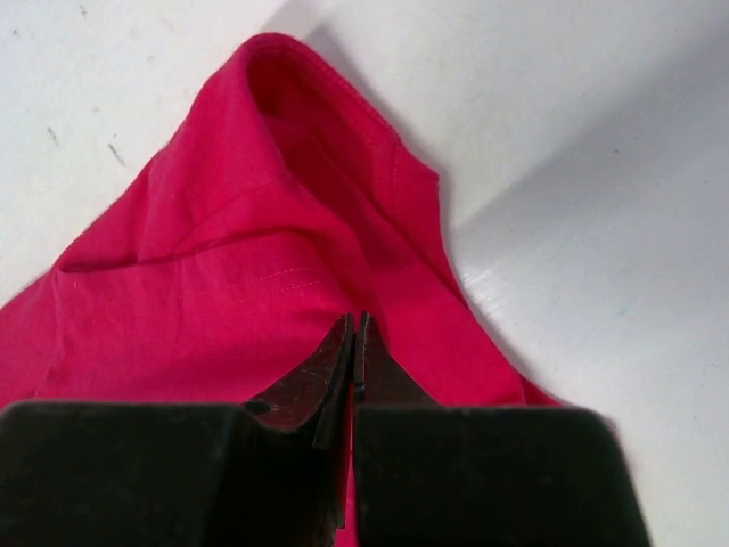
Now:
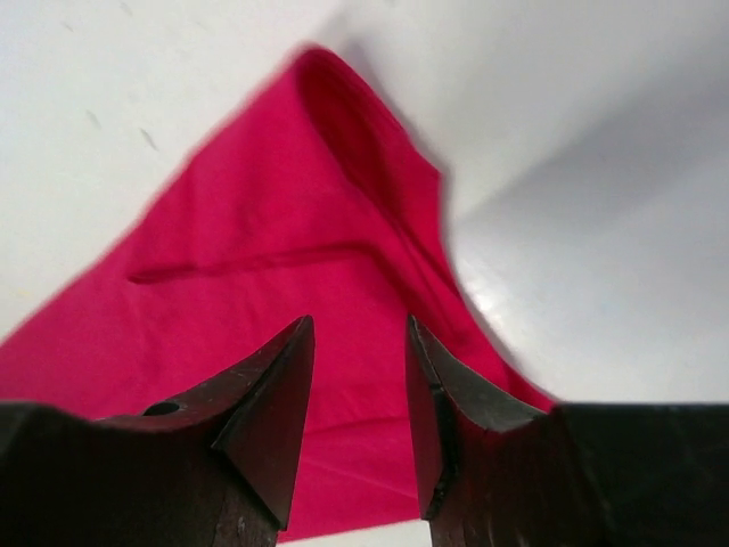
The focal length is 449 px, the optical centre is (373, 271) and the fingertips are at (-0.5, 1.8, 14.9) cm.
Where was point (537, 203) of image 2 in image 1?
[543, 202]
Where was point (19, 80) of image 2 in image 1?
out of view
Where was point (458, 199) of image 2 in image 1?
[460, 203]
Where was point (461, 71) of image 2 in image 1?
[449, 57]
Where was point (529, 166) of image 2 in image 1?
[532, 163]
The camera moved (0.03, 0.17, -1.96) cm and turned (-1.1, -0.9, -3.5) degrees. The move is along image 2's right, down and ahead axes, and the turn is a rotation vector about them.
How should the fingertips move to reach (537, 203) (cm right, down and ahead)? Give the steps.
Match in image 1: (543, 202)
Lens distortion: small
With the camera's turn undone = (543, 202) rotated by (1.1, 0.9, 3.5) degrees = (556, 204)
Parallax in x = 556 − 537 = 19 px
Pixels from centre = 556 − 373 = 183 px
Depth = (focal length × move right − pixels from centre × move ahead) ÷ parallax = (449 × 0.03 − 183 × (-1.96)) ÷ 19 = (13.47 − (-358.68)) ÷ 19 = 372.15 ÷ 19 = 19.6 cm
Right of the camera = (x − centre x) × depth ÷ focal length = (537 − 373) × 19.6 ÷ 449 = 7.2 cm
Down from the camera = (y − centre y) × depth ÷ focal length = (203 − 271) × 19.6 ÷ 449 = -3.0 cm
From the fingertips = (right, down, depth) − fingertips = (7.2, -3.0, 19.6) − (-0.5, 1.8, 14.9) = (7.7, -4.8, 4.7) cm
Between the fingers? no
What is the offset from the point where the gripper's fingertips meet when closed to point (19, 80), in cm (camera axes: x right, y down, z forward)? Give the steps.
Match in image 1: out of view, so can't triangulate
Estimated depth ≈ 25.3 cm
Right of the camera ≈ -20.2 cm
Down from the camera ≈ -10.9 cm
From the fingertips = (right, down, depth) − fingertips = (-20.2, -10.9, 25.3) − (-0.5, 1.8, 14.9) = (-19.7, -12.7, 10.4) cm
Between the fingers? no
